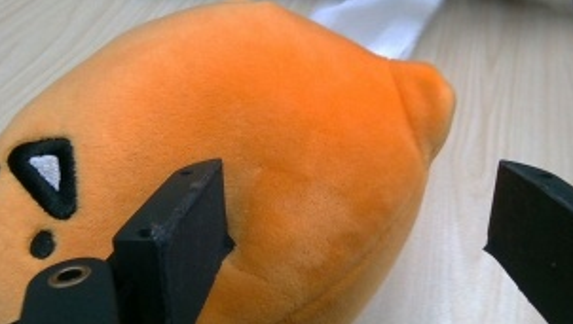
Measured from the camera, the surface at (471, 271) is 18.3 centimetres away.
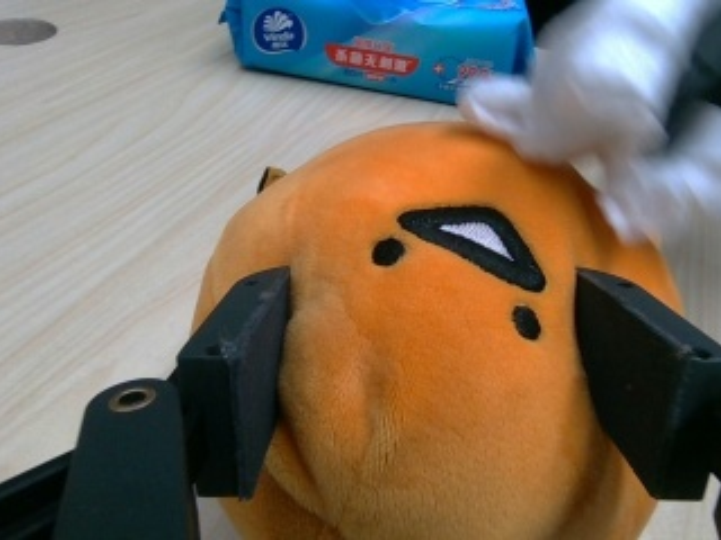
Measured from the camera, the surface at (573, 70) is 8.2 centimetres away.
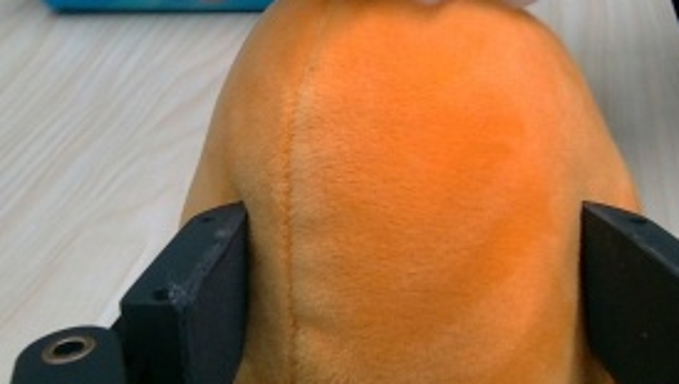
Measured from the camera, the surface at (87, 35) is 30.5 centimetres away.
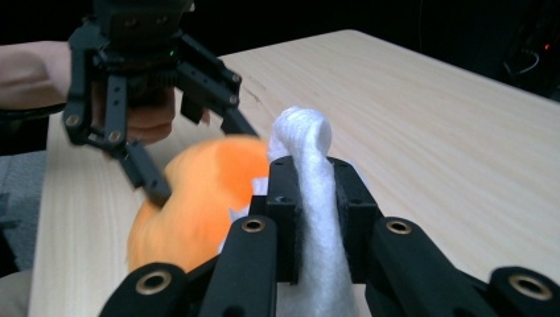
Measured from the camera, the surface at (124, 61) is 18.2 centimetres away.
